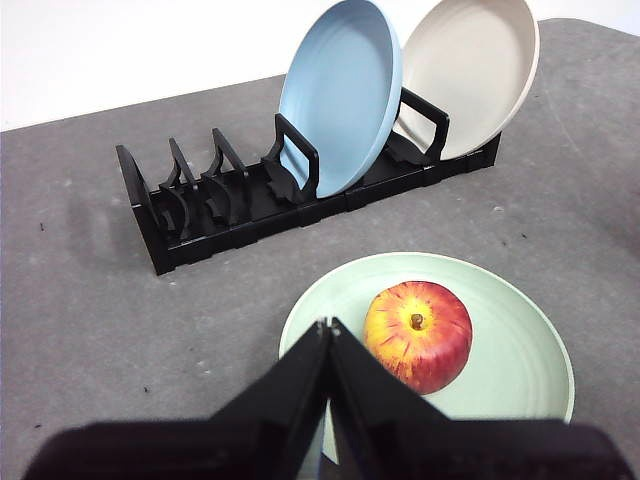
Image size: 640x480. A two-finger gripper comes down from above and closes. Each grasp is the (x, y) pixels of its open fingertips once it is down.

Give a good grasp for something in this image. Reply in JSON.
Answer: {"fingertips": [[171, 179], [198, 170]]}

